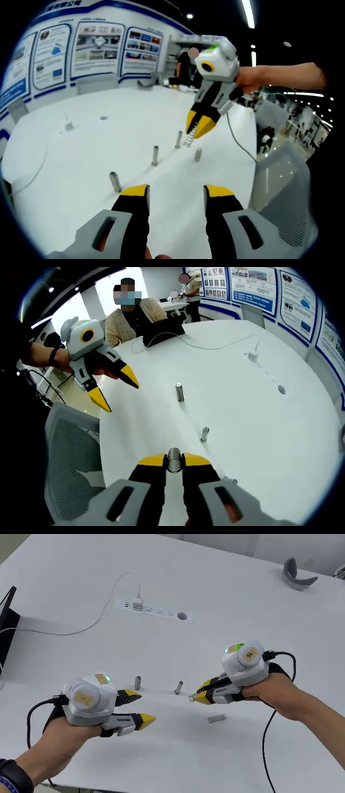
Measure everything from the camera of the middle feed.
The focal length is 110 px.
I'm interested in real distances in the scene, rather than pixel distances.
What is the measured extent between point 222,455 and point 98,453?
1.129 ft

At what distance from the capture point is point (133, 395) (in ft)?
1.081

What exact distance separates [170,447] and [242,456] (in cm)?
15.9

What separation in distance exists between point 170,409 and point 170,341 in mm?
378

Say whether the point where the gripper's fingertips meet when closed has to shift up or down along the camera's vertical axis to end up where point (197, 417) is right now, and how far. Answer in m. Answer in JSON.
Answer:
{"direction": "up", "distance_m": 0.022}

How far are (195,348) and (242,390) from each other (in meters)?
0.267

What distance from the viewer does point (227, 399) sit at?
276 mm

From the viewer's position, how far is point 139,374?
0.385 metres

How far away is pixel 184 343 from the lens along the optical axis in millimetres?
473

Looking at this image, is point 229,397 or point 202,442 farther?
point 229,397

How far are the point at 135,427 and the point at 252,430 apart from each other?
0.285 m

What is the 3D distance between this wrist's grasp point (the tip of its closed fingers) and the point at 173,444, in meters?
0.111

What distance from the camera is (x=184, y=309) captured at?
165.5cm

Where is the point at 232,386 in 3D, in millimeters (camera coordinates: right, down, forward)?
(165, -41, 296)

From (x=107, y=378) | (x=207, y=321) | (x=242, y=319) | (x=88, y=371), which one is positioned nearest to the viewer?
(x=88, y=371)

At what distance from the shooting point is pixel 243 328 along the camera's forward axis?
56.1 centimetres

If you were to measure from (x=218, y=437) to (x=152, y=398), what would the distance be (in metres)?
0.200

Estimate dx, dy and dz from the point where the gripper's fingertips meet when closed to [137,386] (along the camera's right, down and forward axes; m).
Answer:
(-0.071, -0.087, 0.070)

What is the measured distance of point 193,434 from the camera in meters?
0.238

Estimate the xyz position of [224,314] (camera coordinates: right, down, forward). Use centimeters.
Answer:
(127.0, -219.4, 207.2)

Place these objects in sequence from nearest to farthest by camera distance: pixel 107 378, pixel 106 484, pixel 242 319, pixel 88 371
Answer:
1. pixel 88 371
2. pixel 106 484
3. pixel 107 378
4. pixel 242 319

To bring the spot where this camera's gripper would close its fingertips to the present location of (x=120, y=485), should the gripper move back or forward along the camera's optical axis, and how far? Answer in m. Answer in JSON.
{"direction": "back", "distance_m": 0.078}

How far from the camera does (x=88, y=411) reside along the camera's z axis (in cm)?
141.3

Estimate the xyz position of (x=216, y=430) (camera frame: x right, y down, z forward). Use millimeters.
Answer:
(92, 67, 234)

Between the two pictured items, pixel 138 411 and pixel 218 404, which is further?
pixel 138 411

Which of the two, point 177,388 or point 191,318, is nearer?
point 177,388

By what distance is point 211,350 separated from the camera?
411 mm
